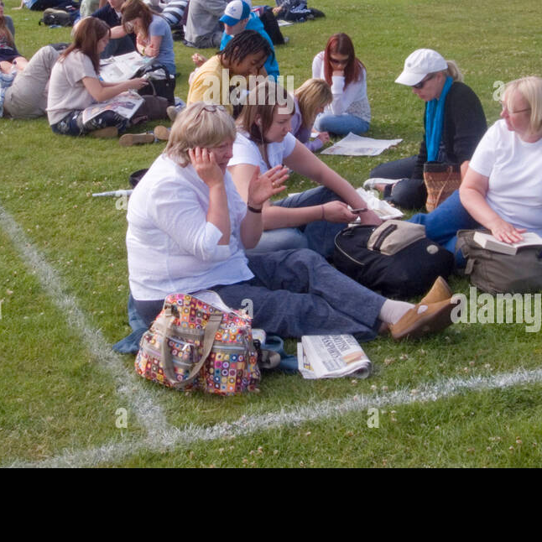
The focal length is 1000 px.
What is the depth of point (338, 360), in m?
5.01
